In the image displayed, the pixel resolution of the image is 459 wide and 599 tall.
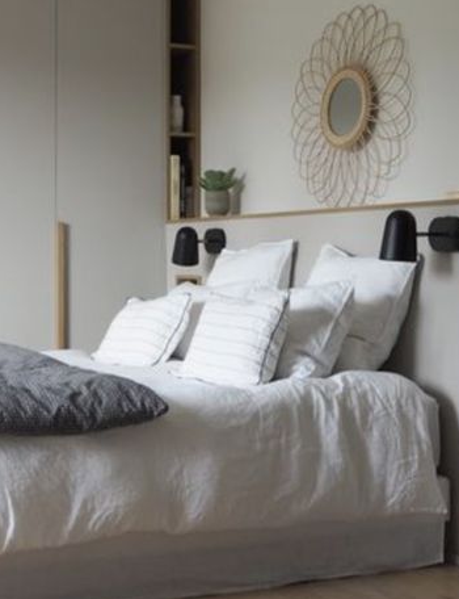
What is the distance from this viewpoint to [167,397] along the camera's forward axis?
360cm

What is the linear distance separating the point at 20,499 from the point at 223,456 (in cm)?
64

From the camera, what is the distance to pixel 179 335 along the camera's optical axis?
438cm

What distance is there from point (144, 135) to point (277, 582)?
2.92 metres

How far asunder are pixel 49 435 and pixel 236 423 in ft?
1.94

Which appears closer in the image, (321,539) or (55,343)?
(321,539)

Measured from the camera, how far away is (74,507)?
128 inches

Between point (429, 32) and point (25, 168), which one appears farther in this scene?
point (25, 168)

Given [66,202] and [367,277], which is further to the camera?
[66,202]

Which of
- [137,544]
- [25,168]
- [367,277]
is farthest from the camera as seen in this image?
[25,168]

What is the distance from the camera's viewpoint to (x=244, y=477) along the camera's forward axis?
11.6 ft

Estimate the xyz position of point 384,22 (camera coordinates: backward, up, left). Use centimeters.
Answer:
(-469, 108, -61)

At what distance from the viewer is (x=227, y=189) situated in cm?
573

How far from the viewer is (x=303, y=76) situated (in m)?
5.23

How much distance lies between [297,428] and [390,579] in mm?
553

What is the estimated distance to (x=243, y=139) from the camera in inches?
227

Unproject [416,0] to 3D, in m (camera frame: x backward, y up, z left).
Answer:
(-4.52, 1.12, -0.70)

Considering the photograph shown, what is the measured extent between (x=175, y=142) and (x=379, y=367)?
2.46m

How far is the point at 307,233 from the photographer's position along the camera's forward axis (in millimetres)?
4731

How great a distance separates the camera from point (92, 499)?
10.8 ft

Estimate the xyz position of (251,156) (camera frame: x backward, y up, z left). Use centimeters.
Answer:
(-569, 68, -10)

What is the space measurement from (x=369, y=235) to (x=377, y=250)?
8 centimetres

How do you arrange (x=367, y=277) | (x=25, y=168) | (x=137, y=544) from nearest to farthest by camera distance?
(x=137, y=544) < (x=367, y=277) < (x=25, y=168)
